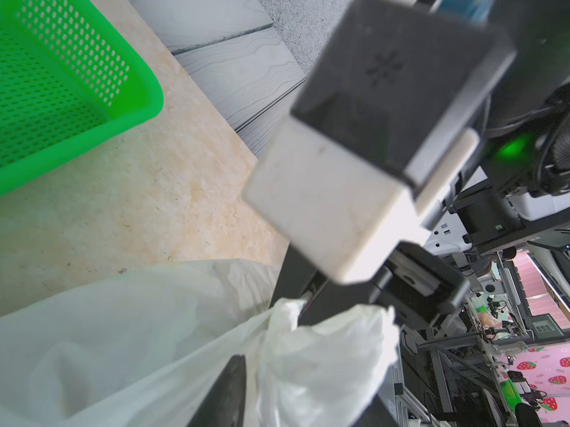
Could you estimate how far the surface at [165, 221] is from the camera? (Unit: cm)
37.4
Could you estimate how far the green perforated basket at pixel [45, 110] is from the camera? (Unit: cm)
31.2
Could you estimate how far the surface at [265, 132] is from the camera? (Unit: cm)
70.0
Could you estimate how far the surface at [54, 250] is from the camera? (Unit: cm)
25.9
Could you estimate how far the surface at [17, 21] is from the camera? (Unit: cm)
32.3
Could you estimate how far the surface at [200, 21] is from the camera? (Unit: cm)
58.4
